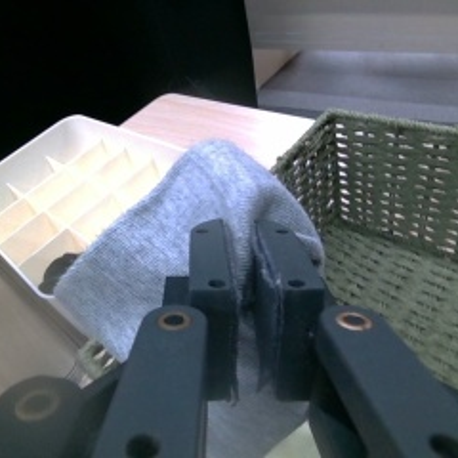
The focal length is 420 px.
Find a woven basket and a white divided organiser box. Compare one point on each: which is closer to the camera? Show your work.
Woven basket: at (457, 210), depth ≈ 30.6 cm
White divided organiser box: at (42, 203), depth ≈ 52.1 cm
Compare the depths: 30.6 < 52.1
Answer: woven basket
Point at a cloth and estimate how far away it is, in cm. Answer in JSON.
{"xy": [218, 186], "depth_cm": 12.0}
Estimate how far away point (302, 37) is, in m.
1.579
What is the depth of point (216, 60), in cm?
142.2
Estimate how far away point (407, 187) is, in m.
0.322
